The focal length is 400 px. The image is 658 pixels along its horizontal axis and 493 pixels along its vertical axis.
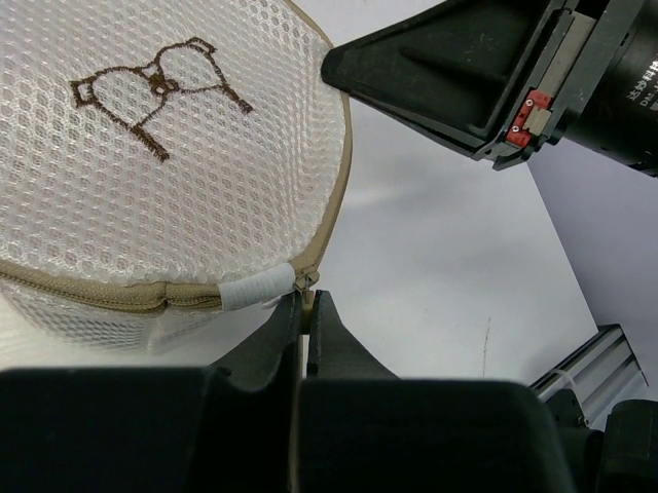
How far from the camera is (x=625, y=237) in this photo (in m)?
0.546

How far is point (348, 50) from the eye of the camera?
0.577 feet

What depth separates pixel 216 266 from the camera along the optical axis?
118mm

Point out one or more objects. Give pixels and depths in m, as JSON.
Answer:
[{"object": "laundry bag", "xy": [155, 154], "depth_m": 0.128}]

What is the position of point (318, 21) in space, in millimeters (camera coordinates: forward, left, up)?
(437, 10, 250)

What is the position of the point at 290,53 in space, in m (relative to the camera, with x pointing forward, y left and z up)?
(0.170, 0.016, 0.083)

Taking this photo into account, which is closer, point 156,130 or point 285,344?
point 285,344

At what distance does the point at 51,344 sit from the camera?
0.228 m

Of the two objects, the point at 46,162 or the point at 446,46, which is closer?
the point at 46,162

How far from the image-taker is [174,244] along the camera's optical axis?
116 millimetres

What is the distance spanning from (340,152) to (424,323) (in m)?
0.262

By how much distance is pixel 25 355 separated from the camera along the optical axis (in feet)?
0.721

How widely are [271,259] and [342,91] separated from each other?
0.303 ft

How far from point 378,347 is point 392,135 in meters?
0.233

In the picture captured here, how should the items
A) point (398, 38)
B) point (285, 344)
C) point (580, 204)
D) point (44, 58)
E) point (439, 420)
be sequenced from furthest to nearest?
1. point (580, 204)
2. point (398, 38)
3. point (44, 58)
4. point (285, 344)
5. point (439, 420)

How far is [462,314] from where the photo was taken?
414 millimetres

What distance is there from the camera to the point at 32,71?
0.389ft

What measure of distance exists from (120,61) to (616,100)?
0.178 meters
